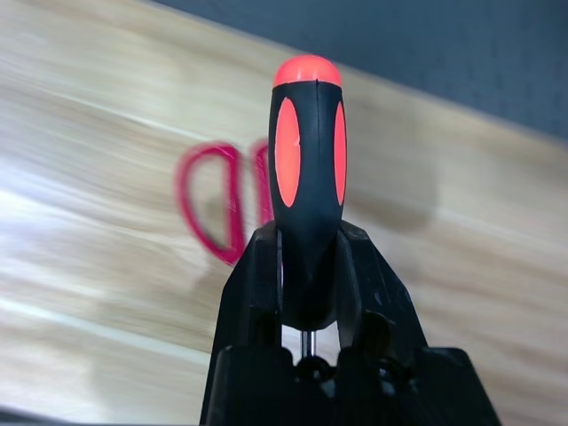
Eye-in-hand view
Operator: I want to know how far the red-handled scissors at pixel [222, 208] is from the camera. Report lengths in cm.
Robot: 24.8
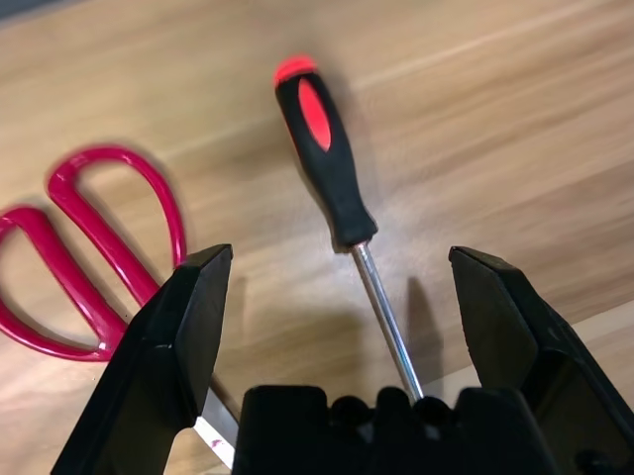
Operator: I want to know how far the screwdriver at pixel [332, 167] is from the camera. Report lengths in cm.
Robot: 16.2
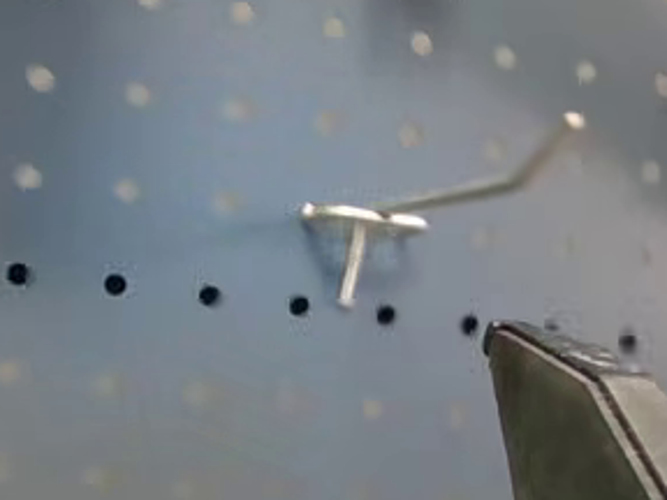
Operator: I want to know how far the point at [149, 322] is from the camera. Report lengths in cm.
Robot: 23.3
